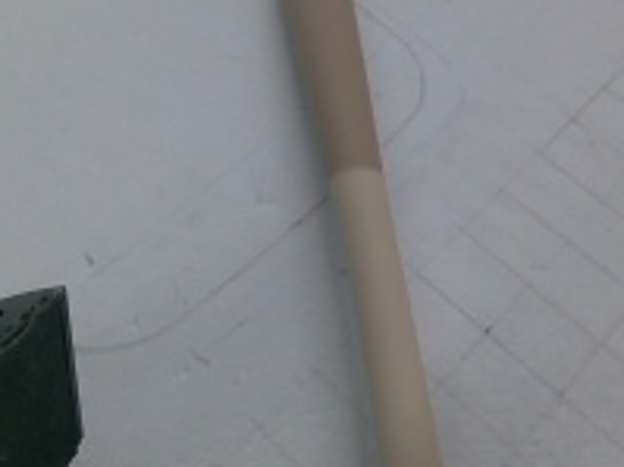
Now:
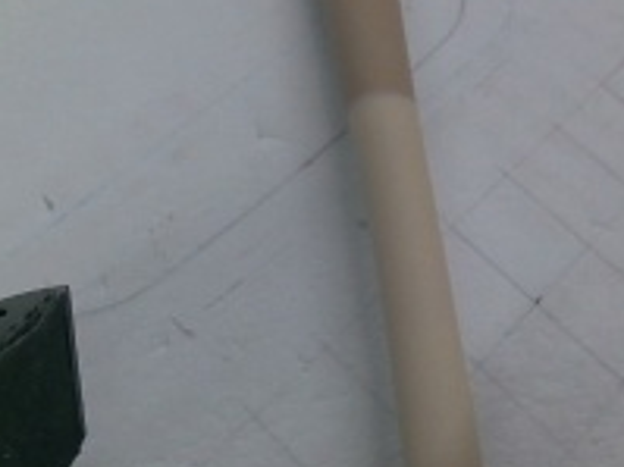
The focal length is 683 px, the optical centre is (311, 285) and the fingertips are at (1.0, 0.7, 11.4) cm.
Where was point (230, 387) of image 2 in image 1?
[239, 403]
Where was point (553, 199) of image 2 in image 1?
[499, 247]
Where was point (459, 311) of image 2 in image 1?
[423, 340]
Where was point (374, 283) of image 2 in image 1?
[354, 318]
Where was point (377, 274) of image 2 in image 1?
[356, 311]
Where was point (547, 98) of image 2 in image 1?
[493, 166]
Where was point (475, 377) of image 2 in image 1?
[436, 393]
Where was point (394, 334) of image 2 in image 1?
[371, 358]
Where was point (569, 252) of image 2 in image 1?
[512, 290]
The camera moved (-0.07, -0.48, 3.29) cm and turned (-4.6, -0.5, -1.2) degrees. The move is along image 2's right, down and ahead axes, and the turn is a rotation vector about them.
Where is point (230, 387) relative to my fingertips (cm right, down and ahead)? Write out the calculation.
Same point in image 1: (239, 403)
Lens distortion: small
With the camera's turn undone = (239, 403) rotated by (4.6, 0.5, 1.2) degrees = (244, 346)
Disparity in y = 346 − 387 = -41 px
Pixels from centre = 346 − 285 = 61 px
Depth = (focal length × move down − pixels from centre × move ahead) ÷ disparity = (683 × (-0.48) − 61 × 3.29) ÷ (-41) = (-327.84 − 200.69) ÷ (-41) = -528.53 ÷ (-41) = 12.9 cm
Right of the camera = (x − centre x) × depth ÷ focal length = (230 − 311) × 12.9 ÷ 683 = -1.5 cm
Down from the camera = (y − centre y) × depth ÷ focal length = (387 − 285) × 12.9 ÷ 683 = 1.9 cm
Offset = (right, down, depth) − fingertips = (-1.5, 1.9, 12.9) − (1.0, 0.7, 11.4) = (-2.5, 1.2, 1.5) cm
Would closing now pinch that exact spot? maybe
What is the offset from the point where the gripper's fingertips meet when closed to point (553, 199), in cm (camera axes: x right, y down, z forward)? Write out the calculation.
Same point in image 1: (499, 247)
Lens distortion: small
With the camera's turn undone = (499, 247) rotated by (4.6, 0.5, 1.2) degrees = (508, 196)
Disparity in x = 508 − 553 = -45 px
Pixels from centre = 508 − 311 = 197 px
Depth = (focal length × move right − pixels from centre × move ahead) ÷ disparity = (683 × (-0.07) − 197 × 3.29) ÷ (-45) = (-47.81 − 648.13) ÷ (-45) = -695.94 ÷ (-45) = 15.5 cm
Right of the camera = (x − centre x) × depth ÷ focal length = (553 − 311) × 15.5 ÷ 683 = 5.5 cm
Down from the camera = (y − centre y) × depth ÷ focal length = (199 − 285) × 15.5 ÷ 683 = -2.0 cm
Offset = (right, down, depth) − fingertips = (5.5, -2.0, 15.5) − (1.0, 0.7, 11.4) = (4.5, -2.7, 4.1) cm
Would closing now pinch that exact spot? no
